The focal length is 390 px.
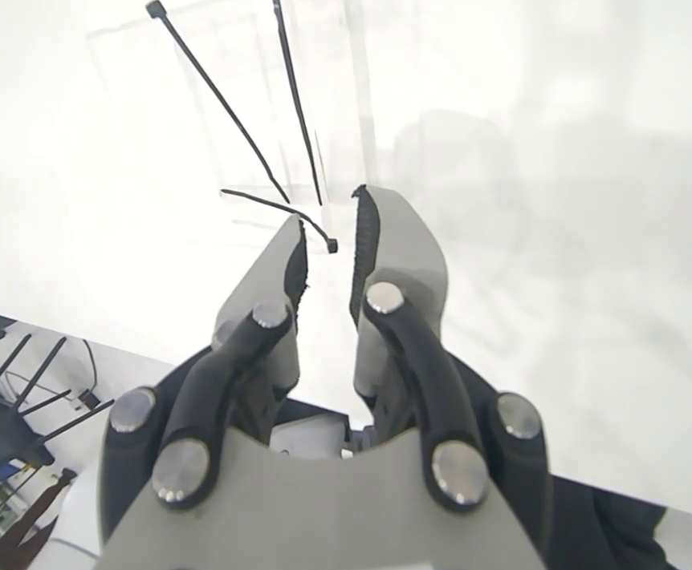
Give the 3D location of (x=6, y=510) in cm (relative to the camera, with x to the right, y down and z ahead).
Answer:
(-321.2, 208.9, 367.7)

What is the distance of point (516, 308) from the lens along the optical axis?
0.572ft

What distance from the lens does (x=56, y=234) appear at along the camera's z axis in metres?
0.290

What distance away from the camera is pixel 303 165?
0.170 meters

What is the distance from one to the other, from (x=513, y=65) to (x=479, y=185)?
0.046m

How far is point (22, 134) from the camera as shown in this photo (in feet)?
0.766

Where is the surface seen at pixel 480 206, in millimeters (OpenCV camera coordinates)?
(58, -35, 152)

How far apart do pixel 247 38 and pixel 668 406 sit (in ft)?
0.809

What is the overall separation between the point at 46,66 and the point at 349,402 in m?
0.286

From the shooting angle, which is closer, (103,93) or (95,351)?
(103,93)

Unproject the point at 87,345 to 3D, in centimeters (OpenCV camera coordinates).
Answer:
(-148.2, 32.8, 209.6)

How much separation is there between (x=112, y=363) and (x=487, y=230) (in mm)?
2490

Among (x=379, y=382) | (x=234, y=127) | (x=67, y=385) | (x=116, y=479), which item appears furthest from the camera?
(x=67, y=385)

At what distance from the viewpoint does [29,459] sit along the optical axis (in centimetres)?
209.1

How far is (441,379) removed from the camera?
0.071 m

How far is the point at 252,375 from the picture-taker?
0.076m

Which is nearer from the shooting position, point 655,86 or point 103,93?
point 655,86

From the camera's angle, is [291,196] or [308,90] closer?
[308,90]

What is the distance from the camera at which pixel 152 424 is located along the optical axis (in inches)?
2.68

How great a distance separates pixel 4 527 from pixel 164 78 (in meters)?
5.248

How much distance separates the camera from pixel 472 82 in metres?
0.124

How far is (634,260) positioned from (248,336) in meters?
0.148

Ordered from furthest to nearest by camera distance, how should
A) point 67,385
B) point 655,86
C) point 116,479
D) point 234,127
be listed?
point 67,385
point 234,127
point 655,86
point 116,479
